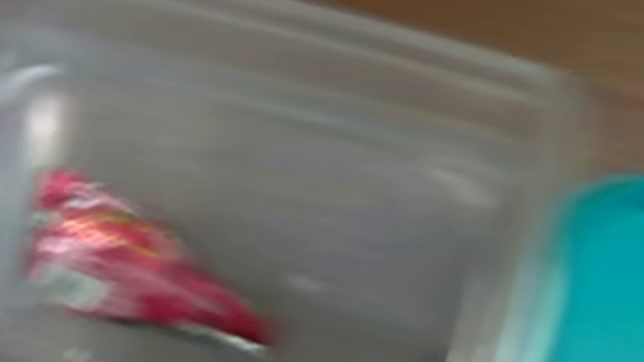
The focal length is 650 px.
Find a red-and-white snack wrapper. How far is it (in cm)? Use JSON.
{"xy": [127, 255], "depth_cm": 30.6}
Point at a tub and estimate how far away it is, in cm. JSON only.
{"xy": [347, 55], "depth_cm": 25.2}
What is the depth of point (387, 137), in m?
0.332
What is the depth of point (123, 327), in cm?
32.3
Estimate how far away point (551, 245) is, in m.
0.316
